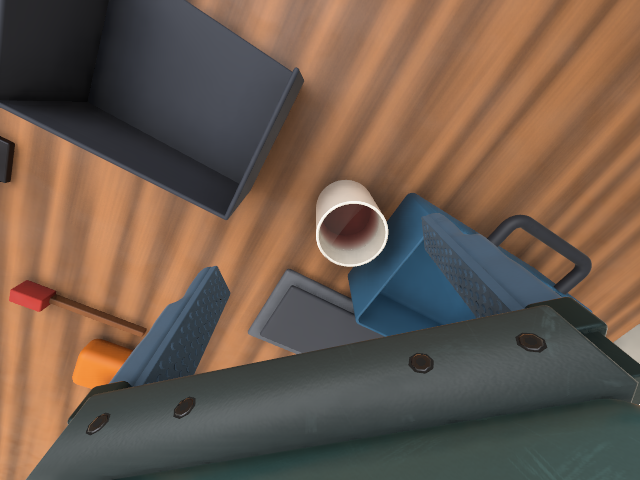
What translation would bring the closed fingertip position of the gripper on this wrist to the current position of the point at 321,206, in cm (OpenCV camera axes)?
(0.1, -4.3, 13.0)

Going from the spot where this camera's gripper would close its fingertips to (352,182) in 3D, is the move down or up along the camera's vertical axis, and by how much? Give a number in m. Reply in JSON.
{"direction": "up", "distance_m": 0.073}

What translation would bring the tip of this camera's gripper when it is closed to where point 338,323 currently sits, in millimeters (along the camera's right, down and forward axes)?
(26, 108, 242)

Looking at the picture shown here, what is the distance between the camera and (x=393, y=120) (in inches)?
11.71

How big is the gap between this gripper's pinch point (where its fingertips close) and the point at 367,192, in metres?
0.167

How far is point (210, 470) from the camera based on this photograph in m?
0.047

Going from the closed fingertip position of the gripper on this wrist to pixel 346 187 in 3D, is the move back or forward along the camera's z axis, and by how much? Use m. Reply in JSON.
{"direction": "forward", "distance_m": 0.138}

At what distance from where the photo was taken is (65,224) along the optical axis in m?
0.344

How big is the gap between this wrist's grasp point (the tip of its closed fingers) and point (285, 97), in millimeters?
123

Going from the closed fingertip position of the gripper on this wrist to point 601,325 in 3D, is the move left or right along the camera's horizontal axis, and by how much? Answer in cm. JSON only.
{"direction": "right", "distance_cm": 6.5}

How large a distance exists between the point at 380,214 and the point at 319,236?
64 millimetres

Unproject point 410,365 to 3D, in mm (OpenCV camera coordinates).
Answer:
(18, 25, 55)

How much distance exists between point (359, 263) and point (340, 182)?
9.5 cm

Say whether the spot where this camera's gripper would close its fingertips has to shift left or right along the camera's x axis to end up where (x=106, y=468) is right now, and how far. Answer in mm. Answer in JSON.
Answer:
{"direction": "left", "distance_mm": 40}

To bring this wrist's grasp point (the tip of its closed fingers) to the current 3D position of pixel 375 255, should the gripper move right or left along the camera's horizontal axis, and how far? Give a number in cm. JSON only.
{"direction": "right", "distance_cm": 5.4}

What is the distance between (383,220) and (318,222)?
60mm

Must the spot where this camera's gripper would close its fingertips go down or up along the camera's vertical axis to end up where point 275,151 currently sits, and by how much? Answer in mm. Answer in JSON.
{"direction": "up", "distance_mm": 107}

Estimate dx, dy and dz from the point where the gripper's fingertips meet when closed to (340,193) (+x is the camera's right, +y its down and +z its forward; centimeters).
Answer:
(2.0, -5.5, 12.3)

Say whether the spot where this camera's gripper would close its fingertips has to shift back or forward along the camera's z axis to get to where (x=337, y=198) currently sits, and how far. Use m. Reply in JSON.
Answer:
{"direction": "forward", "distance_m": 0.113}

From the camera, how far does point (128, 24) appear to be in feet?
0.826
